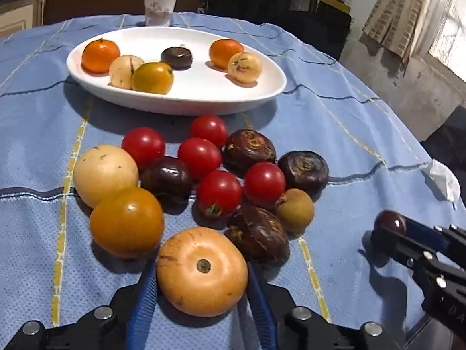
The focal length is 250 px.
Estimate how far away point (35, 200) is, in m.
0.142
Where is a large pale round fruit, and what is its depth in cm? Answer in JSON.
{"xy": [105, 170], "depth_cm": 13.2}
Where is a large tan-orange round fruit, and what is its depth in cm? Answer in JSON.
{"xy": [201, 270], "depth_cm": 10.7}
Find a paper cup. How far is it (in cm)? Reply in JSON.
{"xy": [159, 3], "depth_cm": 37.9}
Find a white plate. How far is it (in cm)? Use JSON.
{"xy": [201, 88], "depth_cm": 25.3}
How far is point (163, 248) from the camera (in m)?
0.115
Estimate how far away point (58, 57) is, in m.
0.286
